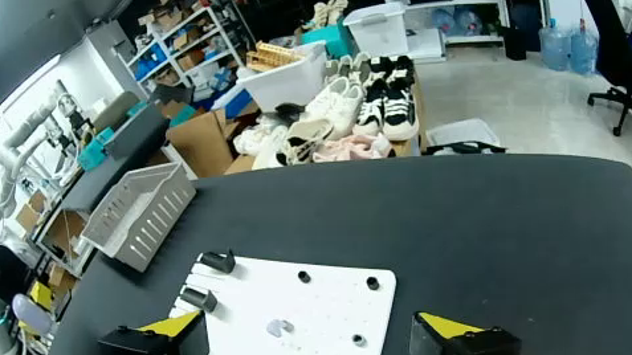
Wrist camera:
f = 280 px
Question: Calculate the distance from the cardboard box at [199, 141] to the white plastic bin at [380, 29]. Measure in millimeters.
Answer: Approx. 1215 millimeters.

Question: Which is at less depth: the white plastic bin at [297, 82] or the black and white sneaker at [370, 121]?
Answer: The black and white sneaker.

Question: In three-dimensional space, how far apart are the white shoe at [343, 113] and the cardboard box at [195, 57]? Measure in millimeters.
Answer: Approx. 3435 millimeters.

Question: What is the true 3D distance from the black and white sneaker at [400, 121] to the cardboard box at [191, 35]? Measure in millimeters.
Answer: Approx. 3541 millimeters.

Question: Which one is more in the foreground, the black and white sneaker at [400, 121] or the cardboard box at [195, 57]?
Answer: The black and white sneaker.

